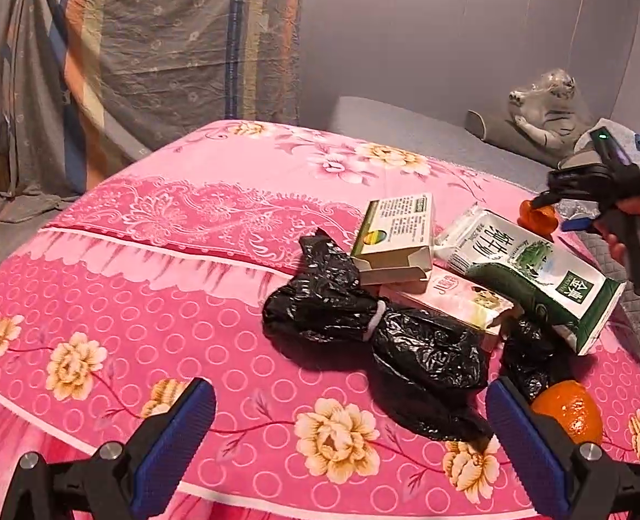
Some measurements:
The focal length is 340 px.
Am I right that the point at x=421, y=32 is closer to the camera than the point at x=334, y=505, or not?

No.

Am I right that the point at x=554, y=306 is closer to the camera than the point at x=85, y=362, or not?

No.

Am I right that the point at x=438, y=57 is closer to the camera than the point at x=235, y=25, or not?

No.

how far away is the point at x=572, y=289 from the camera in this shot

203 millimetres.

